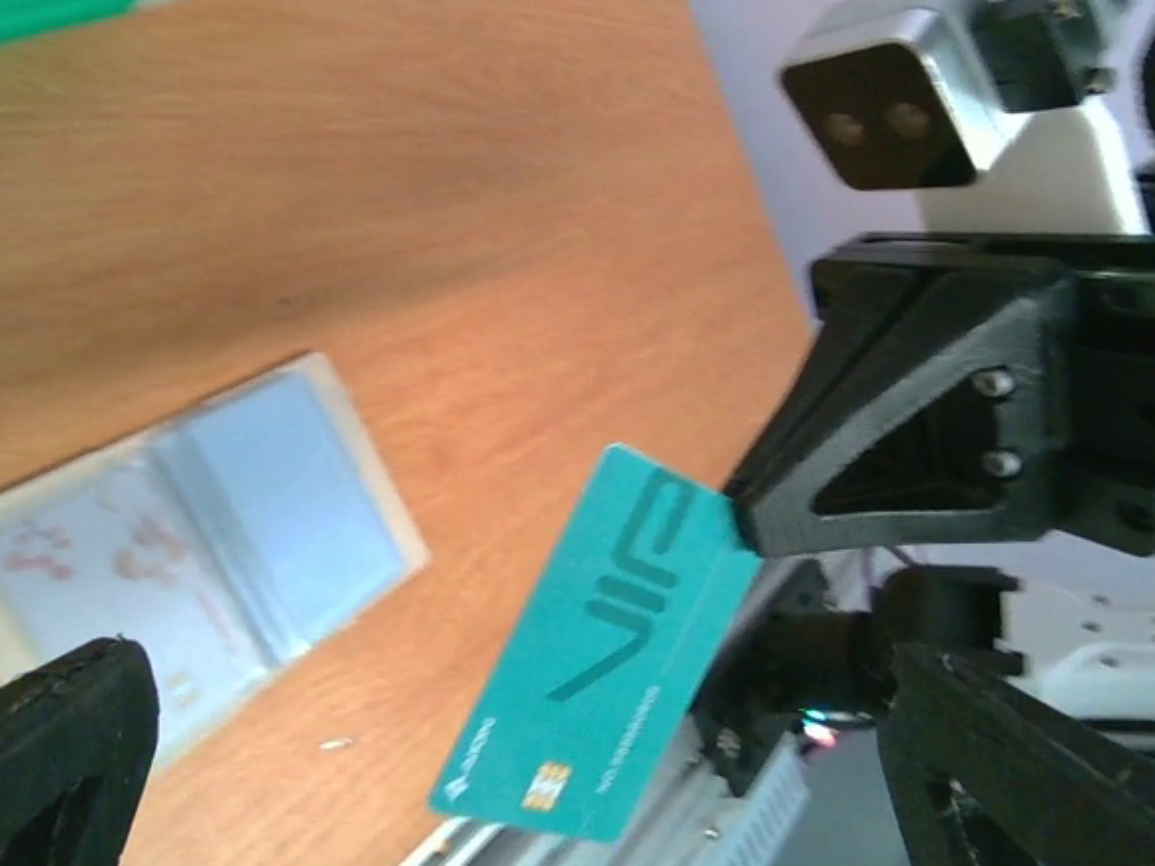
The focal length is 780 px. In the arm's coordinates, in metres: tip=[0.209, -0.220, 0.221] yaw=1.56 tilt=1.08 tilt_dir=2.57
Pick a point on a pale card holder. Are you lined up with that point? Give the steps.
Pale card holder: pixel (235, 530)
Where the gripper would land if lowered straight down: (32, 702)
Error right in the picture ~ 0.052 m
Error up in the picture ~ 0.062 m
Picture right, in the arm's axes = (cos(yaw), sin(yaw)) = (cos(1.56), sin(1.56)) = (0.011, 1.000)
Picture up, in the arm's axes = (-sin(yaw), cos(yaw)) = (-1.000, 0.011)
Move = error right * picture right + error up * picture up = 0.052 * (0.011, 1.000) + 0.062 * (-1.000, 0.011) = (-0.061, 0.053) m
New position = tip + move = (0.209, -0.220) + (-0.061, 0.053) = (0.148, -0.167) m
Length of the move = sqrt((-0.061)**2 + 0.053**2) = 0.081 m
Lined up (within 0.02 m)? 0.081 >= 0.02, so no
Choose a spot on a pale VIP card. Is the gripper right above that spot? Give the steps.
Pale VIP card: pixel (104, 560)
Where the gripper would land if lowered straight down: (32, 702)
Error right in the picture ~ 0.010 m
Error up in the picture ~ 0.044 m
Picture right, in the arm's axes = (cos(yaw), sin(yaw)) = (cos(1.56), sin(1.56)) = (0.011, 1.000)
Picture up, in the arm's axes = (-sin(yaw), cos(yaw)) = (-1.000, 0.011)
Move = error right * picture right + error up * picture up = 0.010 * (0.011, 1.000) + 0.044 * (-1.000, 0.011) = (-0.044, 0.010) m
New position = tip + move = (0.209, -0.220) + (-0.044, 0.010) = (0.165, -0.210) m
Length of the move = sqrt((-0.044)**2 + 0.010**2) = 0.045 m
Lined up (within 0.02 m)? 0.045 >= 0.02, so no
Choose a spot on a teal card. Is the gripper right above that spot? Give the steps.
Teal card: pixel (648, 576)
Where the gripper would land if lowered straight down: (32, 702)
Error right in the picture ~ 0.067 m
Error up in the picture ~ 0.026 m
Picture right, in the arm's axes = (cos(yaw), sin(yaw)) = (cos(1.56), sin(1.56)) = (0.011, 1.000)
Picture up, in the arm's axes = (-sin(yaw), cos(yaw)) = (-1.000, 0.011)
Move = error right * picture right + error up * picture up = 0.067 * (0.011, 1.000) + 0.026 * (-1.000, 0.011) = (-0.025, 0.067) m
New position = tip + move = (0.209, -0.220) + (-0.025, 0.067) = (0.184, -0.153) m
Length of the move = sqrt((-0.025)**2 + 0.067**2) = 0.072 m
Lined up (within 0.02 m)? 0.072 >= 0.02, so no
